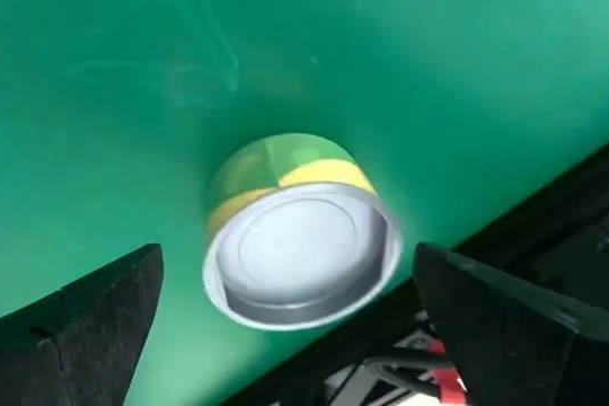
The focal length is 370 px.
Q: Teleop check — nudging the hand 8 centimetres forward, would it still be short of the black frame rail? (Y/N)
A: N
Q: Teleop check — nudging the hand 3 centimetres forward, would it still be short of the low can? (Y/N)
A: N
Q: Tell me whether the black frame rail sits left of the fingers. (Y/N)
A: N
